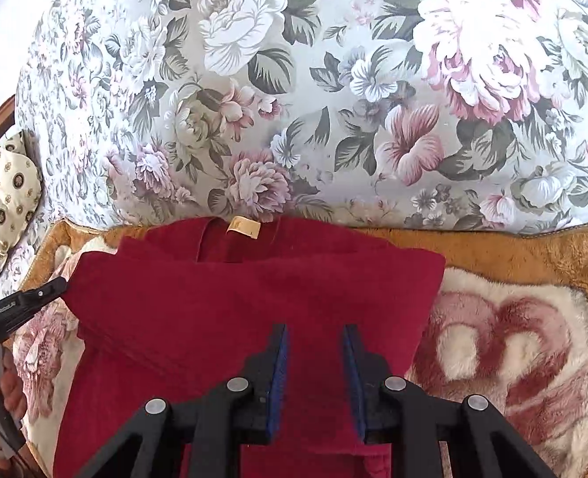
What's the spatial distance between the garment at (255,298) and the plush orange-bordered blanket at (529,347)?
A) 8.4 in
B) 12.7 in
A) 8.4 in
From the camera, how far is the garment at (255,298)?
A) 4.9 in
B) 13.8 in
C) 8.2 in
D) 23.0 in
C) 8.2 in
Between the plush orange-bordered blanket at (529,347) and pixel (186,66), which is further from where the shot was taken?
A) pixel (186,66)
B) the plush orange-bordered blanket at (529,347)
A) pixel (186,66)
Guess how far pixel (214,172) is from the lens.
A) 4.8 in
B) 11.2 in
C) 17.1 in
D) 7.4 in
B) 11.2 in
For pixel (306,194) and pixel (115,192), which is farther from the camera?
A) pixel (306,194)
B) pixel (115,192)
B) pixel (115,192)
